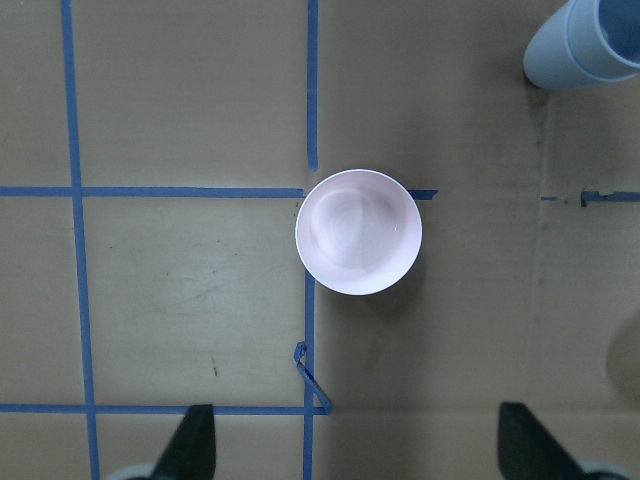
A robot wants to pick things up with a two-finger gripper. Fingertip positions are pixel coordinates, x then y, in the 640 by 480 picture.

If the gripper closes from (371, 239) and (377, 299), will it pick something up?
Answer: Yes

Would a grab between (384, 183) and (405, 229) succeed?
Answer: No

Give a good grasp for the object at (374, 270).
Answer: [[373, 219], [417, 193]]

